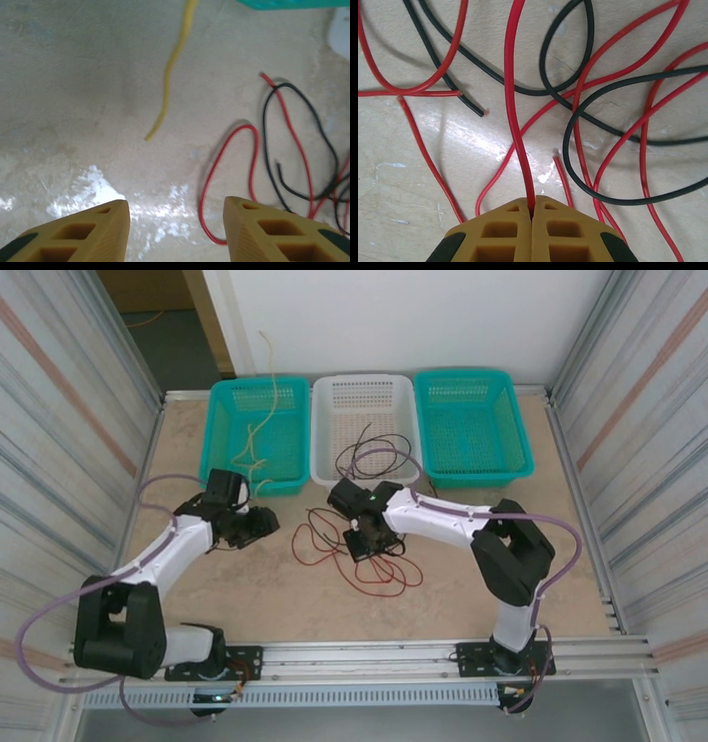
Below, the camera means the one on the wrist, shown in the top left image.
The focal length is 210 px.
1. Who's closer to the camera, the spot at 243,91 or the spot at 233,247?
The spot at 233,247 is closer to the camera.
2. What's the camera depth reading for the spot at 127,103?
About 5.3 in.
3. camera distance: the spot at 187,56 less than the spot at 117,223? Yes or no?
no
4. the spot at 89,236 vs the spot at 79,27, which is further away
That would be the spot at 79,27.
